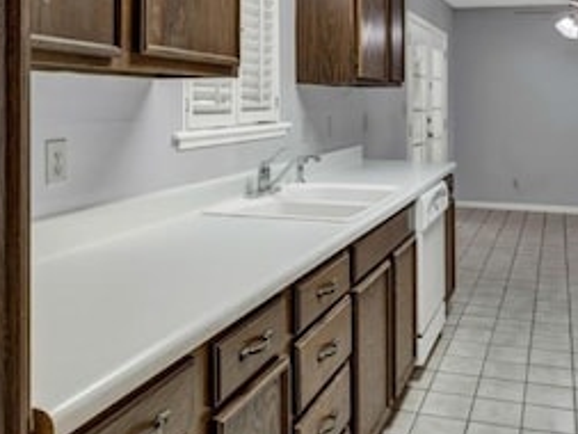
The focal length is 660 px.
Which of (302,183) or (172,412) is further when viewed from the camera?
(302,183)

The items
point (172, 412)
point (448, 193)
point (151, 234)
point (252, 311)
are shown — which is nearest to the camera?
point (172, 412)

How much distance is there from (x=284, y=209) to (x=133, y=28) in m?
1.21

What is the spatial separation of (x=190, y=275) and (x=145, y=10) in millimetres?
604

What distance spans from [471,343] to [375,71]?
5.00ft

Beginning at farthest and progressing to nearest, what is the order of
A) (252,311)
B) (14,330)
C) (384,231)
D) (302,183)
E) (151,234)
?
1. (302,183)
2. (384,231)
3. (151,234)
4. (252,311)
5. (14,330)

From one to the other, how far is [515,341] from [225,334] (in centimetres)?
260

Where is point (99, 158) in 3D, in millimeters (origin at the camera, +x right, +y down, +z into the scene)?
(-519, -175, 1914)

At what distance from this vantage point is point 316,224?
6.69 ft

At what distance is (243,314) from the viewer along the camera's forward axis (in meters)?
1.38

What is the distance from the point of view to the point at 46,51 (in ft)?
4.20

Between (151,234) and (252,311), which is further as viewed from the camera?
(151,234)

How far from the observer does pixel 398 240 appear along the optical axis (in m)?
2.63

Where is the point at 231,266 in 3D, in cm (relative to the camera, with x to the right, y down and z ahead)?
(-13, 11, 162)

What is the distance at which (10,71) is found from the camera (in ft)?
2.67

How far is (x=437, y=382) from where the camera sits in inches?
122

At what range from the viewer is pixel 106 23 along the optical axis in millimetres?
1397

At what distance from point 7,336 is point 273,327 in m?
0.76

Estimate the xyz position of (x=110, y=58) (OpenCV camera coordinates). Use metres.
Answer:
(-0.38, -0.35, 1.43)

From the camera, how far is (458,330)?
375 centimetres

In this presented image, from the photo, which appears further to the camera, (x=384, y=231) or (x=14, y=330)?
(x=384, y=231)

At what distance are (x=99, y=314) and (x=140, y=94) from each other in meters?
0.92

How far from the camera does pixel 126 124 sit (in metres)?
2.00
